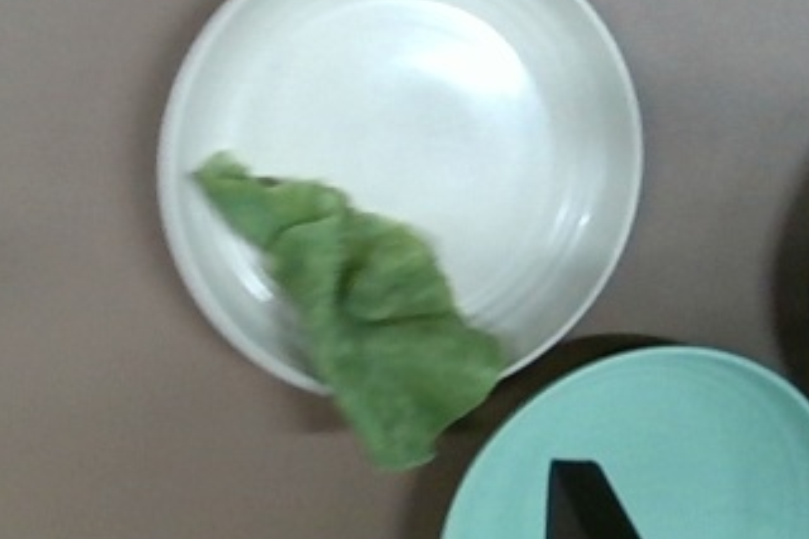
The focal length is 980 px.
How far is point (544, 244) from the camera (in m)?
0.432
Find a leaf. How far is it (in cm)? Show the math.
Pixel: (357, 304)
Endpoints: (274, 177), (454, 424)
Size in the image = √((454 − 274)² + (424 − 177)²) = 306 px
Actual size ≈ 12.7 cm
Distance from the camera = focal length × actual size / size in the image = 980 × 12.7 / 306 = 40.7 cm
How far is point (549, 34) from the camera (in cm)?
41.2
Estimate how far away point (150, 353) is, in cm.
41.8
